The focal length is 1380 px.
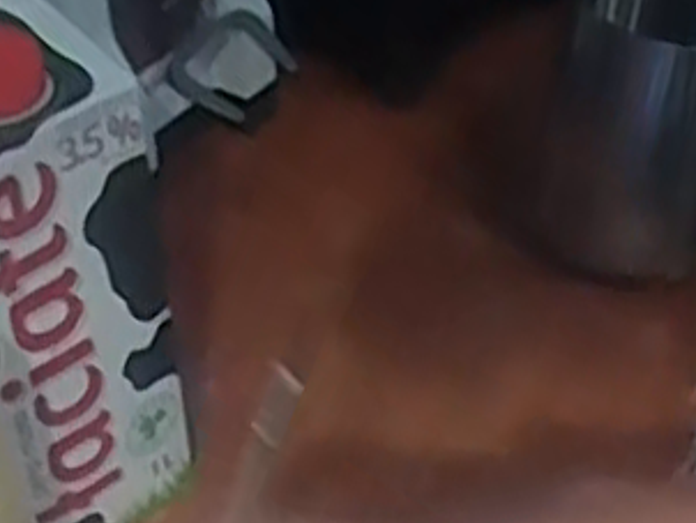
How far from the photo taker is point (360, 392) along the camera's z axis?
60.8 centimetres

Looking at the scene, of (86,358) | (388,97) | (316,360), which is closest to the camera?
(86,358)

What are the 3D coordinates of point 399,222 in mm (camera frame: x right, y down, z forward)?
(25, -19, 670)

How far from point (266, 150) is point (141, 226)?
249 millimetres

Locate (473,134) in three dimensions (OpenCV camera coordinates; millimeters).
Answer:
(64, -64, 706)

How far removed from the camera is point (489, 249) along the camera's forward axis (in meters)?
0.655

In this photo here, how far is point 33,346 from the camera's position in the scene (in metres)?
0.457

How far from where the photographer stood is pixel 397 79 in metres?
0.741

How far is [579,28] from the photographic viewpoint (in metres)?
0.613

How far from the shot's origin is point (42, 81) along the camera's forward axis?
427mm

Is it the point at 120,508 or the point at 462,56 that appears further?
the point at 462,56

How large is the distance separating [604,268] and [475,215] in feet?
0.230

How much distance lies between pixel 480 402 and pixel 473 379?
0.040 ft

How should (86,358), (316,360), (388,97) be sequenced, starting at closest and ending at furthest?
(86,358), (316,360), (388,97)

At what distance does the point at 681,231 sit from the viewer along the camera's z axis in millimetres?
641

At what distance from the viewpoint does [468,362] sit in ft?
2.023

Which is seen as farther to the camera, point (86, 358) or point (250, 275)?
point (250, 275)

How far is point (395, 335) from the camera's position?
623mm

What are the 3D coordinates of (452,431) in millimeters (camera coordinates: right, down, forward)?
(46, 75, 604)

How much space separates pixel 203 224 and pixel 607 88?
19.9 cm

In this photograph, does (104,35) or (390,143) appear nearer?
(104,35)

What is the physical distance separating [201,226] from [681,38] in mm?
237

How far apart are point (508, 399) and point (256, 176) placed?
18.4cm
